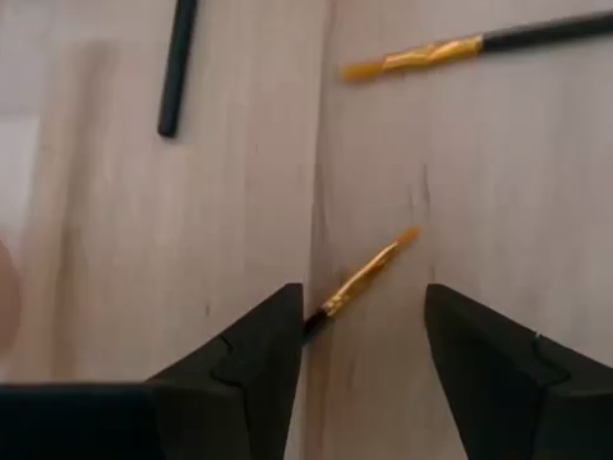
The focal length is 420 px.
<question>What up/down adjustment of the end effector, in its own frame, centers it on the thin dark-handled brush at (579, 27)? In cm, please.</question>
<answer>7.1 cm up</answer>
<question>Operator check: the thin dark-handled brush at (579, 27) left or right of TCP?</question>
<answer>right</answer>
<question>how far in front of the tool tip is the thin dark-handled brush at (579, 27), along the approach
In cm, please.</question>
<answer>approx. 3.2 cm</answer>
